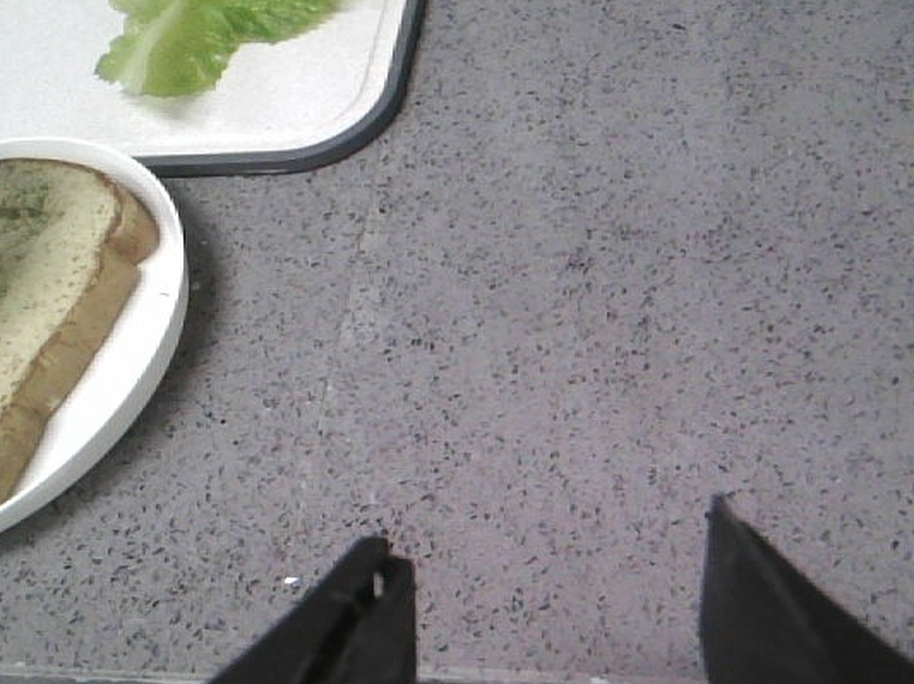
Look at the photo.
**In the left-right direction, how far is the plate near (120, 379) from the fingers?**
14.8 cm left

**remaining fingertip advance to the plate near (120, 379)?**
about 17.4 cm

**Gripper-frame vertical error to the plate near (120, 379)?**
3.8 cm down

